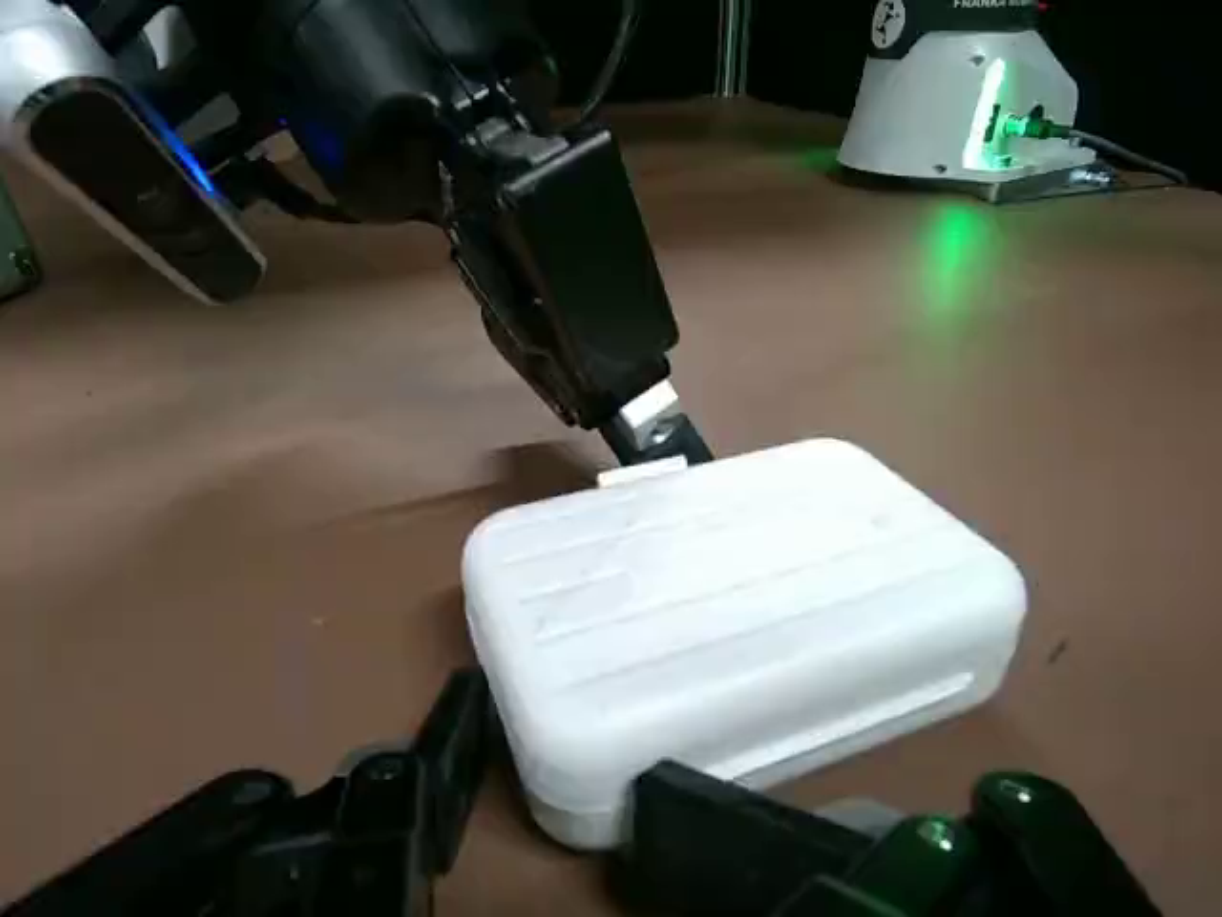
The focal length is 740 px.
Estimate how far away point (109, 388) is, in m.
0.315
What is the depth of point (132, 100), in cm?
15.8
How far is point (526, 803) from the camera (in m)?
0.148
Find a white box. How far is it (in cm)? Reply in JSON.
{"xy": [749, 619], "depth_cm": 13.4}
